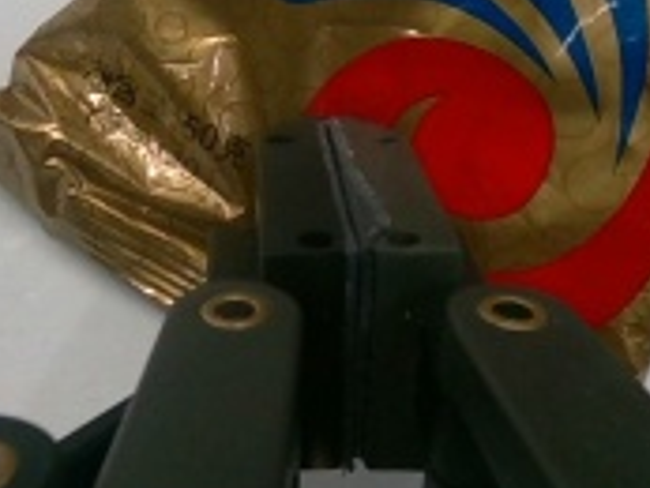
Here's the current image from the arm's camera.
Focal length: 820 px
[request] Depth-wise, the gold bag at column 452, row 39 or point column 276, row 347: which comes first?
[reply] Point column 276, row 347.
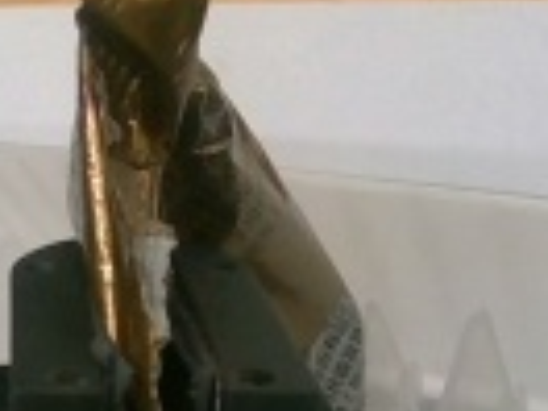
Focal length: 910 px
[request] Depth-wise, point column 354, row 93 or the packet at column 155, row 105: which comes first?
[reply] The packet at column 155, row 105.
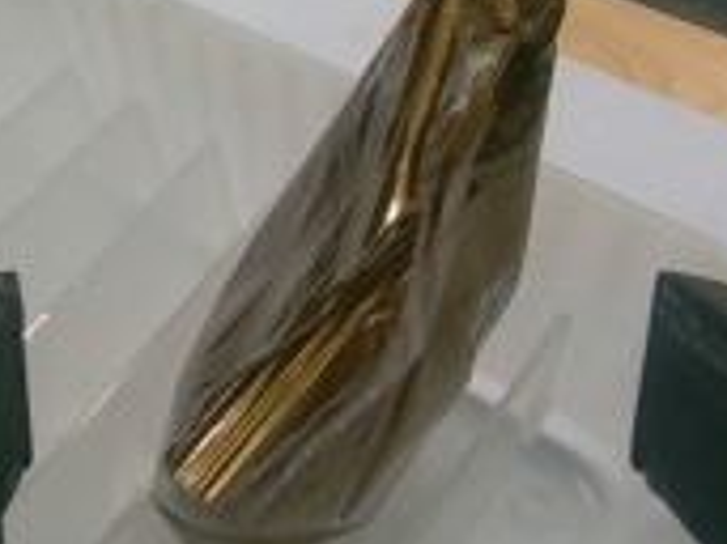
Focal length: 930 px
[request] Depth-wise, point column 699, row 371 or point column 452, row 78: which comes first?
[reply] Point column 699, row 371.
